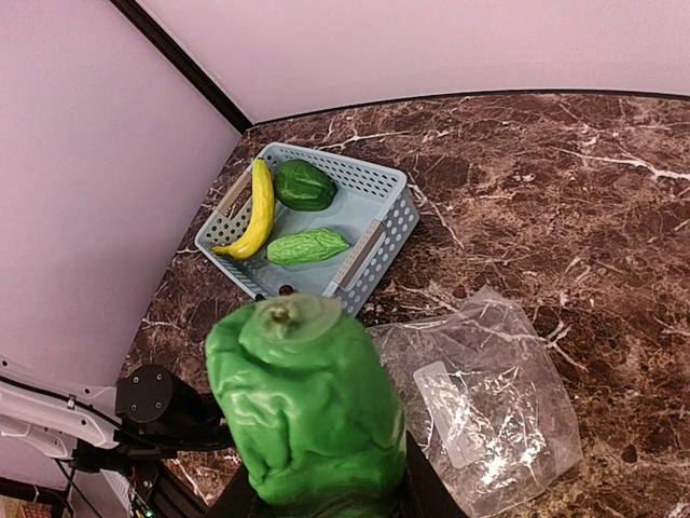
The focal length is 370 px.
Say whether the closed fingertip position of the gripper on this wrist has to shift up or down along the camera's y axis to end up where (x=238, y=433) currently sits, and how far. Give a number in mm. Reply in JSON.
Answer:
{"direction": "up", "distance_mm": 22}

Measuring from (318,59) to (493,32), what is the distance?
0.323 meters

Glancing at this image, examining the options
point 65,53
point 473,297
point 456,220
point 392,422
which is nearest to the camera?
point 392,422

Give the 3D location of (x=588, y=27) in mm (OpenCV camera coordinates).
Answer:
(343, -314, 349)

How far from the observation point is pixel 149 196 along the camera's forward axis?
0.723 meters

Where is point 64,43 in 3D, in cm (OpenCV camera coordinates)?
(-53.6, -42.7, 50.7)

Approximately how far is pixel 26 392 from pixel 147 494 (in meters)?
0.316

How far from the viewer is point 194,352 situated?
1.829 feet

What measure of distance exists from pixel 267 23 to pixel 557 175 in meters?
0.548

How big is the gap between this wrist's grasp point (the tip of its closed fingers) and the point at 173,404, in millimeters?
238

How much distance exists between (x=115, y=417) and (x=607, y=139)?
0.659 m

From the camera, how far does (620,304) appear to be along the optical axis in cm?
28.7

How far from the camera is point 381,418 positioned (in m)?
0.063

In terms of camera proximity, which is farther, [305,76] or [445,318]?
[305,76]

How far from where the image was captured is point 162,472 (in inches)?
18.39

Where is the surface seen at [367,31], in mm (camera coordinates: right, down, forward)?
(53, -373, 525)

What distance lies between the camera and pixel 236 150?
2.698 feet

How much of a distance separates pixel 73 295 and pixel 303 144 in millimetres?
546

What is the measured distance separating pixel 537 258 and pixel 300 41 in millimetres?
540

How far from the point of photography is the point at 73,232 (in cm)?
59.4

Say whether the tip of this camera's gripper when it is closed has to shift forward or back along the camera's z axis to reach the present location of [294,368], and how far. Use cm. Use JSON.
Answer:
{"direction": "back", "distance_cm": 3.4}

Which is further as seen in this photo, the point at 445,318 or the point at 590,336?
the point at 445,318

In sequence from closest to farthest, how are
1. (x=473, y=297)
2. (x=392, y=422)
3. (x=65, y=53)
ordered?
(x=392, y=422)
(x=473, y=297)
(x=65, y=53)

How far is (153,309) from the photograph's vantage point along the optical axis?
686 mm

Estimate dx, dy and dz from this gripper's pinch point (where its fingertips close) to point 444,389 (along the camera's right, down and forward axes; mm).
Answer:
(110, 77, 251)

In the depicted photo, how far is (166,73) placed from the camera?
2.337 feet

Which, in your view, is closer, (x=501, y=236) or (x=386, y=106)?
(x=501, y=236)
